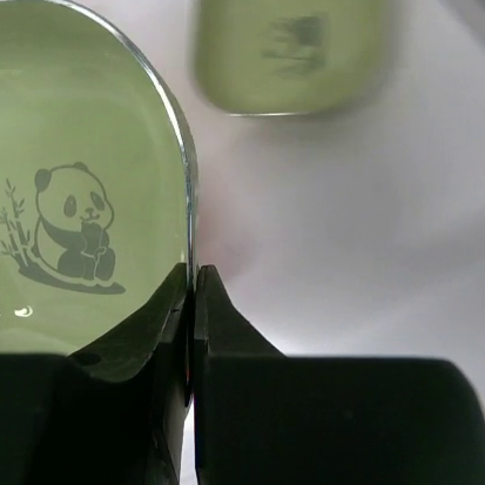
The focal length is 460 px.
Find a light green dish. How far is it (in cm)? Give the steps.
Position in the image: (290, 36)
Edge pixels: (197, 26), (384, 26)
Size in the image = 384 − 197 = 187 px
Real size ≈ 14.6 cm
Distance from the camera = focal length × real size / size in the image = 460 × 14.6 / 187 = 35.9 cm
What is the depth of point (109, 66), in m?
0.17
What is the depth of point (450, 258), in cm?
31.1
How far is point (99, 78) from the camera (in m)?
0.17
